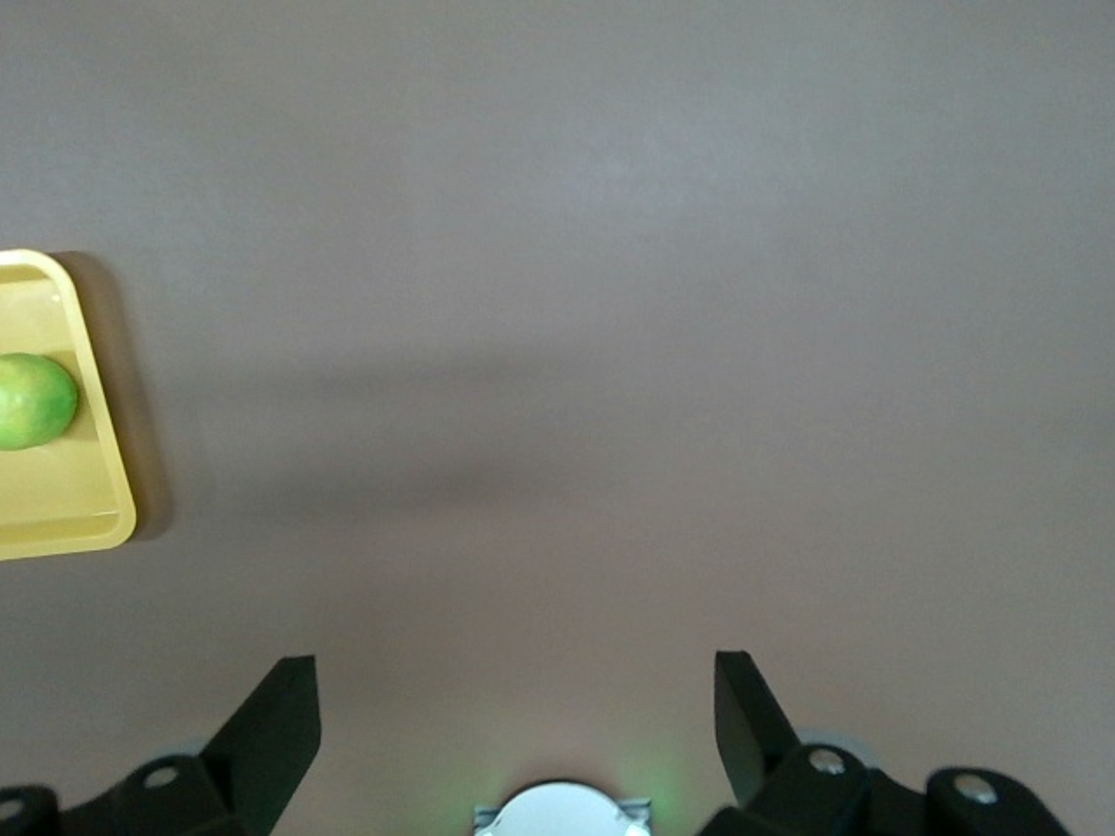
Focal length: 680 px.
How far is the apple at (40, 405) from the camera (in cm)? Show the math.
True span ≈ 7.4 cm
Endpoints: (40, 356), (40, 444)
Span in pixels = 444 - 356 = 88 px
Depth = focal length × true span / span in pixels = 680 × 7.4 / 88 = 57.2 cm
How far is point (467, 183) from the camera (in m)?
0.549
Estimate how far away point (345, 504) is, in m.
0.619
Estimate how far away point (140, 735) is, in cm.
68.1
